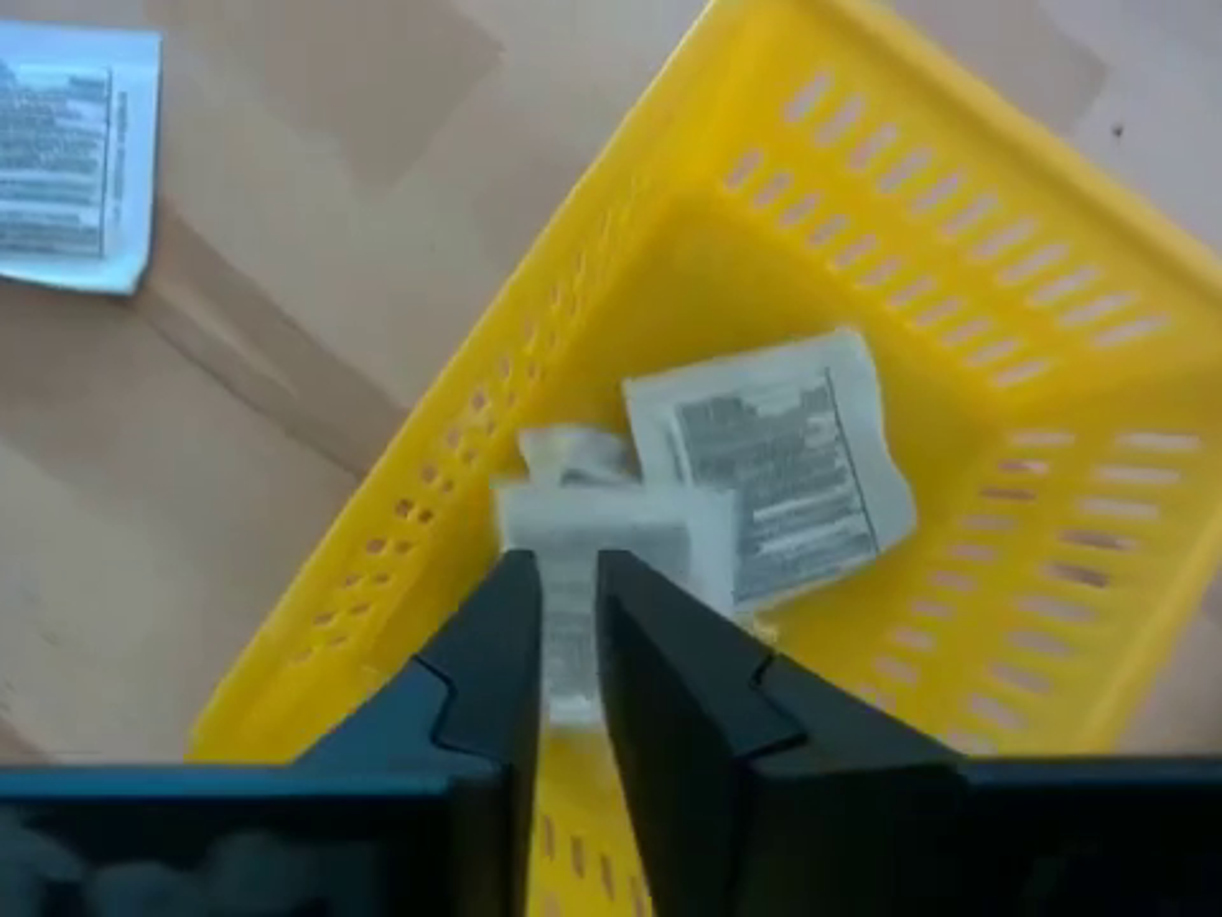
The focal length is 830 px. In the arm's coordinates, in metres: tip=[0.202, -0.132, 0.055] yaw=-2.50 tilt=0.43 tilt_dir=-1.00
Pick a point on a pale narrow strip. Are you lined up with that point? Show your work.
Pale narrow strip: pixel (574, 520)
Going straight down, the gripper lands at: (544, 563)
Offset right in the picture: about 0.004 m
Offset up in the picture: about 0.010 m
Picture right, in the arm's axes = (cos(yaw), sin(yaw)) = (cos(-2.50), sin(-2.50)) = (-0.801, -0.598)
Picture up, in the arm's axes = (-sin(yaw), cos(yaw)) = (0.598, -0.801)
Move = offset right * picture right + offset up * picture up = 0.004 * (-0.801, -0.598) + 0.010 * (0.598, -0.801) = (0.003, -0.010) m
New position = tip + move = (0.202, -0.132) + (0.003, -0.010) = (0.205, -0.142) m
Distance to move = sqrt(0.003^2 + (-0.010)^2) = 0.010 m
Lined up (within 0.02 m)? 0.010 < 0.02, so yes
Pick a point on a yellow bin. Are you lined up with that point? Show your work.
Yellow bin: pixel (1019, 306)
Going straight down, the gripper lands at: (544, 563)
Offset right in the picture: about 0.087 m
Offset up in the picture: about 0.050 m
Picture right, in the arm's axes = (cos(yaw), sin(yaw)) = (cos(-2.50), sin(-2.50)) = (-0.801, -0.598)
Picture up, in the arm's axes = (-sin(yaw), cos(yaw)) = (0.598, -0.801)
Move = offset right * picture right + offset up * picture up = 0.087 * (-0.801, -0.598) + 0.050 * (0.598, -0.801) = (-0.040, -0.092) m
New position = tip + move = (0.202, -0.132) + (-0.040, -0.092) = (0.162, -0.224) m
Distance to move = sqrt((-0.040)^2 + (-0.092)^2) = 0.100 m
Lined up (within 0.02 m)? 0.100 >= 0.02, so no
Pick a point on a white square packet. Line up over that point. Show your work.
White square packet: pixel (777, 459)
Going straight down, the gripper lands at: (544, 563)
Offset right in the picture: about 0.046 m
Offset up in the picture: about 0.022 m
Picture right, in the arm's axes = (cos(yaw), sin(yaw)) = (cos(-2.50), sin(-2.50)) = (-0.801, -0.598)
Picture up, in the arm's axes = (-sin(yaw), cos(yaw)) = (0.598, -0.801)
Move = offset right * picture right + offset up * picture up = 0.046 * (-0.801, -0.598) + 0.022 * (0.598, -0.801) = (-0.024, -0.045) m
New position = tip + move = (0.202, -0.132) + (-0.024, -0.045) = (0.178, -0.177) m
Distance to move = sqrt((-0.024)^2 + (-0.045)^2) = 0.051 m
Already lined up (within 0.02 m)? 0.051 >= 0.02, so no
